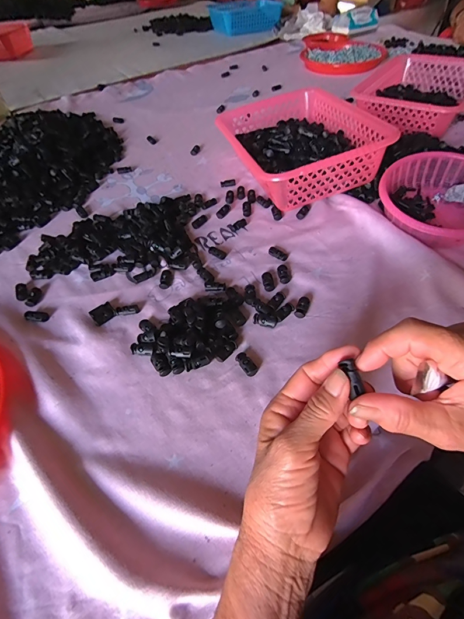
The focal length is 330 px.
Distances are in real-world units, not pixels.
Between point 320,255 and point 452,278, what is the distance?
6.36 inches

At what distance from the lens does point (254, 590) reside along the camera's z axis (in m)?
0.19

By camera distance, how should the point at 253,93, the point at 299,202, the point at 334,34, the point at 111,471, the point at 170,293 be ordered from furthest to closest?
the point at 334,34, the point at 253,93, the point at 299,202, the point at 170,293, the point at 111,471

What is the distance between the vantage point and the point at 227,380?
0.35 metres

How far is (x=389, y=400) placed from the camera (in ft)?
0.66

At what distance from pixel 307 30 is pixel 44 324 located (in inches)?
53.28

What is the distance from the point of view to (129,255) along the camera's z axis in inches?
18.98

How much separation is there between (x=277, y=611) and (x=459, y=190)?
1.781 feet

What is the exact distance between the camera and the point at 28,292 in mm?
453

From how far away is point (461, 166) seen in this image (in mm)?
473

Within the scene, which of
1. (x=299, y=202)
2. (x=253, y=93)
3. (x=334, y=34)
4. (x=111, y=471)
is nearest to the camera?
(x=111, y=471)

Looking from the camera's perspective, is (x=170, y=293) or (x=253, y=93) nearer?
(x=170, y=293)

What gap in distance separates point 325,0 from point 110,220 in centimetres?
148.5

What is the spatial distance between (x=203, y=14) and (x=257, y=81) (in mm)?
700

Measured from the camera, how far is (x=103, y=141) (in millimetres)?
702

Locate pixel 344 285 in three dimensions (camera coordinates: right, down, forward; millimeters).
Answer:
(146, -31, 419)

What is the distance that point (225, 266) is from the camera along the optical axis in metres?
0.46

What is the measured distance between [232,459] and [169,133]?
0.70 metres

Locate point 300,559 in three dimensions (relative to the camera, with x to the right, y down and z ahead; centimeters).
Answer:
(4.3, 15.6, 20.2)

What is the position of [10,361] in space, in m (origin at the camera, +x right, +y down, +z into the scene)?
(-0.242, 0.057, 0.372)

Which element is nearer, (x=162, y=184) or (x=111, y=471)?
(x=111, y=471)

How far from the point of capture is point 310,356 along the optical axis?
359mm

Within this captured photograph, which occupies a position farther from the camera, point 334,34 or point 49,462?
point 334,34
